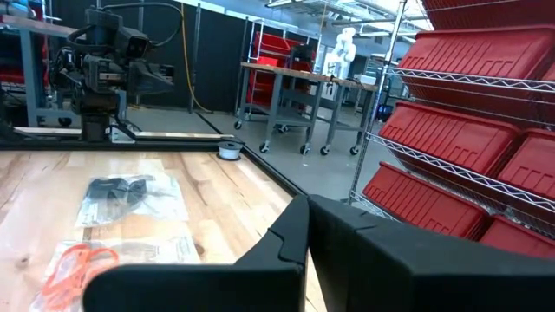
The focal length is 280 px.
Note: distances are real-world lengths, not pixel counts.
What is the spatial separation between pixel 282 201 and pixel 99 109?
0.456 meters

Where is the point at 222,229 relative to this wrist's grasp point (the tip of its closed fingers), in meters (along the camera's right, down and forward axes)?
(-0.096, 0.090, 0.315)

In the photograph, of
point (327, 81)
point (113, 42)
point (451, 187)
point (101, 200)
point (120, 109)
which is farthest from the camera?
point (327, 81)

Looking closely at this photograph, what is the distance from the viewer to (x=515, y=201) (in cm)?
93.9

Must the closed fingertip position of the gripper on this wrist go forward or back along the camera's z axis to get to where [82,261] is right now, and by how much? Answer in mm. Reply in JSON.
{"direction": "forward", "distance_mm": 204}

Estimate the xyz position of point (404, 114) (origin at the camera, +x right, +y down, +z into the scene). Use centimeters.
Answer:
(62.6, -21.2, 139.3)

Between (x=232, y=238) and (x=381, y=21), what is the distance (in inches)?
201.41

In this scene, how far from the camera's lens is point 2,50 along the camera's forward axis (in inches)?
84.80

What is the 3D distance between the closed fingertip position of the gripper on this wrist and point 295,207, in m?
0.020

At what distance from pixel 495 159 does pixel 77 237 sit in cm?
123.1

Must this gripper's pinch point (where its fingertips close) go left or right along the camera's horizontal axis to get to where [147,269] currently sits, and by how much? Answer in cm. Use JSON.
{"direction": "left", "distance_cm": 2.7}

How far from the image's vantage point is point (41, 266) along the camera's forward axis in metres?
0.297

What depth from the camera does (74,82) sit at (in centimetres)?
57.9

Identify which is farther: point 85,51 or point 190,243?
point 85,51

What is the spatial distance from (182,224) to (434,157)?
1.098m

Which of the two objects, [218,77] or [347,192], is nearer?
[347,192]

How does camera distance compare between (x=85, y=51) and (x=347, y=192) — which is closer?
(x=85, y=51)

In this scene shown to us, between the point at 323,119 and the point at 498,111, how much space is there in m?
2.874

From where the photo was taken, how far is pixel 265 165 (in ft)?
2.277

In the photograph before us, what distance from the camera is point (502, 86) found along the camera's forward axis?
0.930m

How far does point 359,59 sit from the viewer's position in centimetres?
432.0

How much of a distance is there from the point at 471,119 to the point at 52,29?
7.682 feet

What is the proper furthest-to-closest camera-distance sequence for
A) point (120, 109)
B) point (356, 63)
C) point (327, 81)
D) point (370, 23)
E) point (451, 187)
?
point (370, 23)
point (356, 63)
point (327, 81)
point (451, 187)
point (120, 109)

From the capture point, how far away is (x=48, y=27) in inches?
67.74

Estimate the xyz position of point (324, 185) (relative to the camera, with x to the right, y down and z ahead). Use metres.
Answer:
(0.438, 0.265, 2.689)

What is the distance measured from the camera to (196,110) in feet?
13.230

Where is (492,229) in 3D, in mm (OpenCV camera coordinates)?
(807, 271, 1047)
